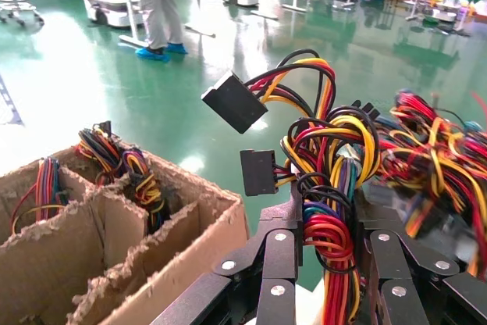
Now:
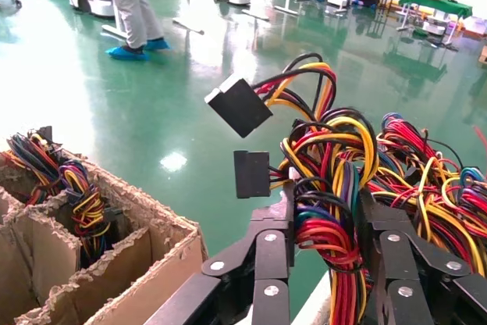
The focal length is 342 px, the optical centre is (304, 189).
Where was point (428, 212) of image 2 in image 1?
[440, 163]
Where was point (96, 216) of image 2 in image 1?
[153, 194]
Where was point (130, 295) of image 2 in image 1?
[193, 250]
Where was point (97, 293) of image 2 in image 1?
[159, 255]
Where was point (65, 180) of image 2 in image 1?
[127, 164]
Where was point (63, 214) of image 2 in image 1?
[126, 194]
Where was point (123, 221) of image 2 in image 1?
[174, 199]
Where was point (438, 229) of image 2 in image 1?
[449, 177]
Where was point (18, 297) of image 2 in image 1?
[93, 265]
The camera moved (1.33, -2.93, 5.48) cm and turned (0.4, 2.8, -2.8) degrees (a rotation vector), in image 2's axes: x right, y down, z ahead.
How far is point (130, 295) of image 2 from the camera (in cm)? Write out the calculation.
Match in image 1: (193, 250)
Lens distortion: small
Without the rotation = (193, 250) rotated by (-0.4, -2.8, 2.8) degrees = (171, 248)
Parallax in y = 248 - 295 = -47 px
Pixels from centre = 248 - 189 = 59 px
Depth = (focal length · move down - pixels from centre · move ahead) / parallax = (342 · (-2.93) - 59 · 5.48) / (-47) = (-1002.06 - 323.32) / (-47) = -1325.38 / (-47) = 28.2 cm
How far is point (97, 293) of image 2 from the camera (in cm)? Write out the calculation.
Match in image 1: (159, 255)
Lens distortion: small
Without the rotation = (159, 255) rotated by (-0.4, -2.8, 2.8) degrees = (135, 251)
Parallax in y = 251 - 293 = -42 px
Pixels from centre = 251 - 189 = 62 px
Depth = (focal length · move down - pixels from centre · move ahead) / parallax = (342 · (-2.93) - 62 · 5.48) / (-42) = (-1002.06 - 339.76) / (-42) = -1341.82 / (-42) = 31.9 cm
